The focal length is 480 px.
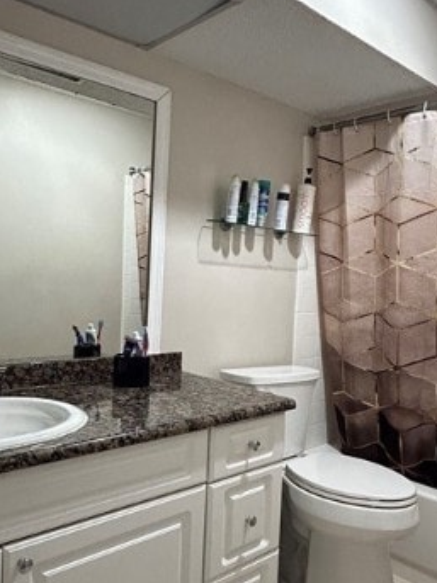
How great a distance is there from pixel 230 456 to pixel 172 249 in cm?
79

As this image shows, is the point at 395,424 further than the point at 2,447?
Yes

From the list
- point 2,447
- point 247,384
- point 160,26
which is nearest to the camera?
point 2,447

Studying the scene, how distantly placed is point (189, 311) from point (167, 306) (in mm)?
105

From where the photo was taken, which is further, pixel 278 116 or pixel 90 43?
pixel 278 116

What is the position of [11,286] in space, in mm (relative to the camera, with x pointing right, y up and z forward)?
(-611, 14, 1428)

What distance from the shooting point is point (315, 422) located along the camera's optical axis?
7.05 feet

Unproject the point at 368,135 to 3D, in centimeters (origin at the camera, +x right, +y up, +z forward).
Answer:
(64, 66, 201)

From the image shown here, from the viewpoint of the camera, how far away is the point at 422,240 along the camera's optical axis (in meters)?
1.86

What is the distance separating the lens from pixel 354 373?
206 cm

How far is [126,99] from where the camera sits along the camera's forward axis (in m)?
1.61

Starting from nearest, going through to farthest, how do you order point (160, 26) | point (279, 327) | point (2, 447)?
point (2, 447), point (160, 26), point (279, 327)

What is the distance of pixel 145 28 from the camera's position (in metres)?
1.50

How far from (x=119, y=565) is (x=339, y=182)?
65.7 inches

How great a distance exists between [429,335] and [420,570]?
3.04 feet

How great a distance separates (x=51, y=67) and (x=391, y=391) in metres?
1.71

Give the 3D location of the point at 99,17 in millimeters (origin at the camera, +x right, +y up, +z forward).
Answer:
(-353, 819, 1448)

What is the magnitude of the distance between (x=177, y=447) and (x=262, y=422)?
0.30 meters

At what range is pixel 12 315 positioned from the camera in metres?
1.43

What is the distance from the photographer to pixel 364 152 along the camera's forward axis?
6.62 feet

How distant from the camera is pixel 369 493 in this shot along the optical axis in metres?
1.49

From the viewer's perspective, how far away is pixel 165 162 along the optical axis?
1703 mm
